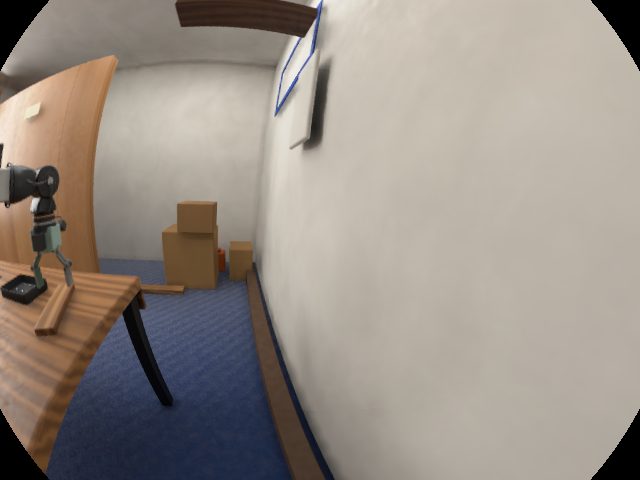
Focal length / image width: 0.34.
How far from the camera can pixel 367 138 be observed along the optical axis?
404mm

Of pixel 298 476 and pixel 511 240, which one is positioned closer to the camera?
pixel 511 240

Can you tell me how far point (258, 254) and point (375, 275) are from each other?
6.956 feet

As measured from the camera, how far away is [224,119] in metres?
2.16

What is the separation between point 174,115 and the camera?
1.91 m

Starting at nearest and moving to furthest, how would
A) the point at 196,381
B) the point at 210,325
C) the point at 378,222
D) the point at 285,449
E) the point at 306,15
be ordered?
1. the point at 378,222
2. the point at 285,449
3. the point at 306,15
4. the point at 196,381
5. the point at 210,325

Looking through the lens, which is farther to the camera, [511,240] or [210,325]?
[210,325]

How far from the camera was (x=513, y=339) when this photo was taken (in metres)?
0.14

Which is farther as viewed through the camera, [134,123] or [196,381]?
[134,123]

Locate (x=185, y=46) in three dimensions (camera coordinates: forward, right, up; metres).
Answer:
(1.408, -1.507, 2.169)

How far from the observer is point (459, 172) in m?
0.22

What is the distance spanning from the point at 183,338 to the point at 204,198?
1721 mm

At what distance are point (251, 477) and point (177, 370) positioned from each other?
702mm

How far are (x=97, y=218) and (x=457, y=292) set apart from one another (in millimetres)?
3465

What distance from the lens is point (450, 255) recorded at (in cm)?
23.4

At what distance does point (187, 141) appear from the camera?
2068mm

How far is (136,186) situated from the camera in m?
1.94

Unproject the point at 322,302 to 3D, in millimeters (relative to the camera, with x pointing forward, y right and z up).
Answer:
(611, 7, -180)

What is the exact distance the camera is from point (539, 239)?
128 millimetres

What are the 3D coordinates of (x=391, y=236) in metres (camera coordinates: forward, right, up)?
(0.344, 0.117, 0.006)

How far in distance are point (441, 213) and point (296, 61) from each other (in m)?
1.44

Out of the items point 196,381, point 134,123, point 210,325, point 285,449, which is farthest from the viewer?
point 134,123

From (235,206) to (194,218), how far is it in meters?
0.92
